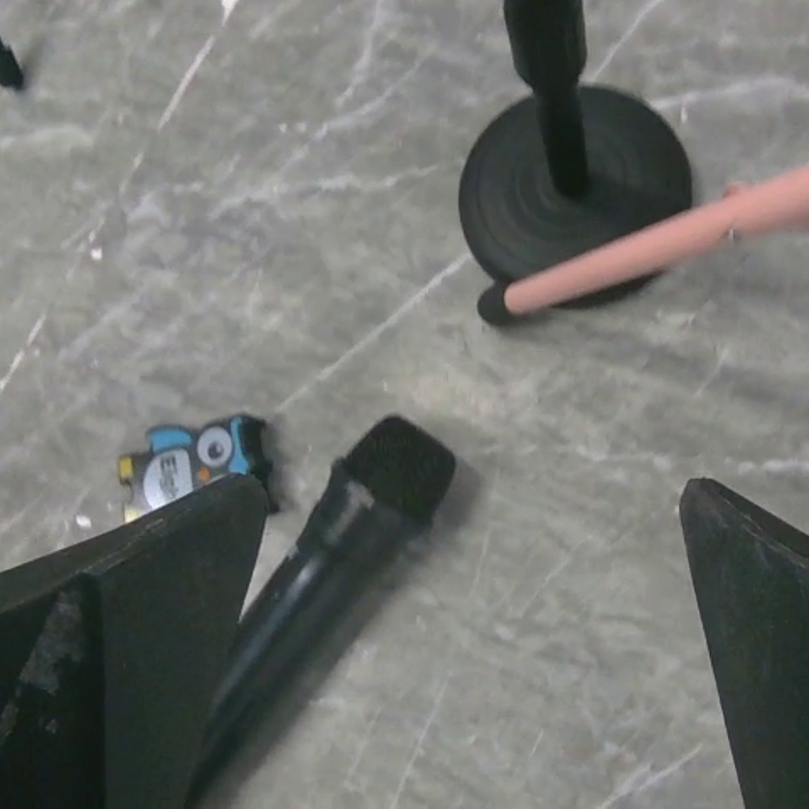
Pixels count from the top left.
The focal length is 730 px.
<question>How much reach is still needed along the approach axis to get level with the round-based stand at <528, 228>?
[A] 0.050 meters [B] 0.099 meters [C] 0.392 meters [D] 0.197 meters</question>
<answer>[D]</answer>
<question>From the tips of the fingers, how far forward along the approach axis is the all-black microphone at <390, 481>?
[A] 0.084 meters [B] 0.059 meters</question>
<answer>[A]</answer>
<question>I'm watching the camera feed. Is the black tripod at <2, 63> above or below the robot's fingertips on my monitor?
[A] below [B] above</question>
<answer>[B]</answer>
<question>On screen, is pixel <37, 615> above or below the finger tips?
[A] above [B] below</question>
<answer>[B]</answer>
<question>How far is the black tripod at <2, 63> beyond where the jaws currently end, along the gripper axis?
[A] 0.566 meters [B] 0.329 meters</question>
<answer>[B]</answer>
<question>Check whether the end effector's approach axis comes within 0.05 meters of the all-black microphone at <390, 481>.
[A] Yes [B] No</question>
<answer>[B]</answer>
